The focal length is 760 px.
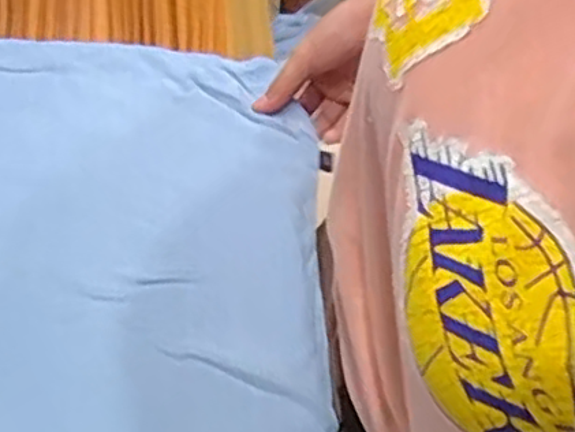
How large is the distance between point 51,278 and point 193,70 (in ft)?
0.68

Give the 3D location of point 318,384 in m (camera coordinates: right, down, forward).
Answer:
(0.015, 0.103, 0.494)

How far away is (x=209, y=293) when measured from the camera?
19.95 inches

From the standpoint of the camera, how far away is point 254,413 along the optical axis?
0.47 m

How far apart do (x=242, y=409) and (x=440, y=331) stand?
0.25 m

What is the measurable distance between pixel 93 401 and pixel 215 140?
21.1 centimetres

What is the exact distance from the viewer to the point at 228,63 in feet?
1.98

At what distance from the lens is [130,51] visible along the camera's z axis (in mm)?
595

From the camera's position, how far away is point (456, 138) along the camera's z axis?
0.867ft

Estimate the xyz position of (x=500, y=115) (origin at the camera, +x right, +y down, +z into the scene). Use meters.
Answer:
(0.060, -0.031, 0.252)

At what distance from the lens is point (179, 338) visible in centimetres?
48.7

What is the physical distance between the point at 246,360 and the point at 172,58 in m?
0.25

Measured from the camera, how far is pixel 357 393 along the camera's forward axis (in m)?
0.45

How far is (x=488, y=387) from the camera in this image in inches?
9.13

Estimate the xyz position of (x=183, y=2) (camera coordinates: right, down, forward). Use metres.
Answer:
(-0.089, -0.183, 0.645)

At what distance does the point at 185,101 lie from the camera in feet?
1.90
